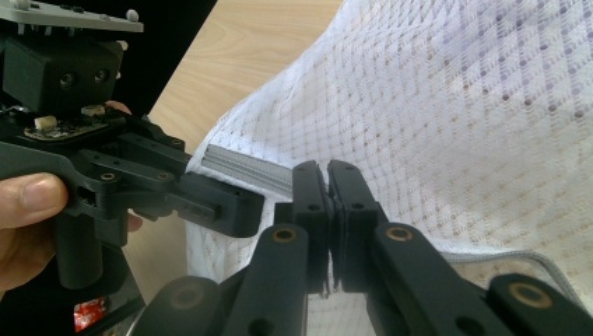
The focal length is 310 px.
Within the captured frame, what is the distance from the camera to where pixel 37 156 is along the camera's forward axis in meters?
0.114

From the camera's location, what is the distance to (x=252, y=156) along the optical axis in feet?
0.456

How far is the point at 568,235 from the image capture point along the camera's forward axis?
11.5 centimetres

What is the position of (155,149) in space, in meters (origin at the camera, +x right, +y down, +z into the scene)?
(-0.067, -0.009, 0.144)

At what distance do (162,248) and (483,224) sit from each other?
25.2cm

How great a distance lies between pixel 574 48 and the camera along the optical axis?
0.379 ft

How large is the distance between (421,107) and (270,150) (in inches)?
3.14

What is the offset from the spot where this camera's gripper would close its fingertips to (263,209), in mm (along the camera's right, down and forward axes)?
(-23, 11, 18)

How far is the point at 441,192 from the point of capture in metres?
0.146

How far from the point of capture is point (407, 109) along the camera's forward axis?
15.9 cm

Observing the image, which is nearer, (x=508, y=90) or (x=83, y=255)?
(x=508, y=90)

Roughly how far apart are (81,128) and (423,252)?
0.144 meters

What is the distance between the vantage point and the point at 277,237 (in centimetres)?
7.0

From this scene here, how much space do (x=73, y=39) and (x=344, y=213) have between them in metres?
0.135

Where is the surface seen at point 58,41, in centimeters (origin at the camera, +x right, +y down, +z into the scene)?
(-9.6, -5.1, 12.2)

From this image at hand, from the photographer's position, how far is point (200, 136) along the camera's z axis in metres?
0.309

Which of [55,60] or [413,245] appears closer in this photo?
[413,245]

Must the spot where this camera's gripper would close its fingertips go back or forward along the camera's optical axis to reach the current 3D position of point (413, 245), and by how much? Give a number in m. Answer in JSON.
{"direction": "back", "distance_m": 0.047}

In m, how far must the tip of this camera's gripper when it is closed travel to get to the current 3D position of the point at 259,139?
0.049

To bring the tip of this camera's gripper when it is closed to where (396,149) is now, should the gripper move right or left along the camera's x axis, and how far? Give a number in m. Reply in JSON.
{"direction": "right", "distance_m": 0.045}

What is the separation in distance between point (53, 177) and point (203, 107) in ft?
0.725

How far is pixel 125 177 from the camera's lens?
0.121 m

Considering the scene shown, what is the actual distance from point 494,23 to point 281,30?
194 mm

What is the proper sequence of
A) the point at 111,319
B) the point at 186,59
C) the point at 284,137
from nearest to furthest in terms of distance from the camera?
the point at 284,137 → the point at 186,59 → the point at 111,319

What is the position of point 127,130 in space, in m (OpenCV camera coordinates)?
(-0.087, -0.019, 0.156)

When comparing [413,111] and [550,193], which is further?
[413,111]

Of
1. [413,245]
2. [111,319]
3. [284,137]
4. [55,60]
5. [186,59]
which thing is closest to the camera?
[413,245]
